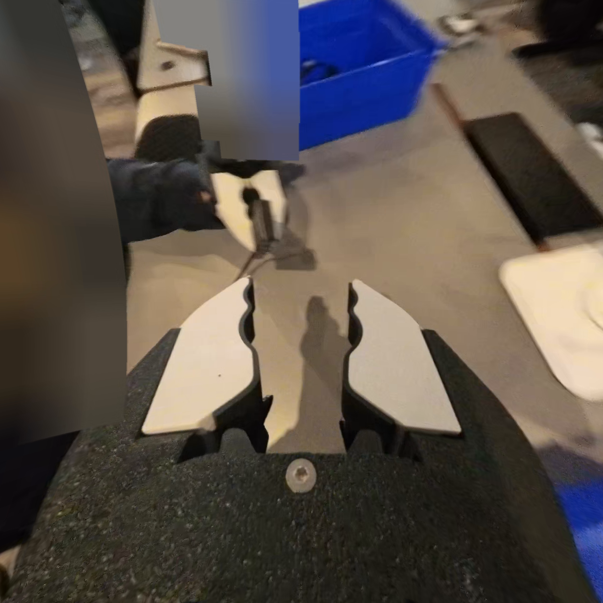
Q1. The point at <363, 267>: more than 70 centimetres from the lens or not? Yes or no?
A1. No

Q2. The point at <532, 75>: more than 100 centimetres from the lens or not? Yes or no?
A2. Yes

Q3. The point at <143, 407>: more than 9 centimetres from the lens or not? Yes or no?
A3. No

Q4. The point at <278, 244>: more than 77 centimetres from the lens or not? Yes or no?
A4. No

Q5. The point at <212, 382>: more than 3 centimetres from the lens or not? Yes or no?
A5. Yes

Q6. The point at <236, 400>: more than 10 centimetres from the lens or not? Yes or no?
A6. No

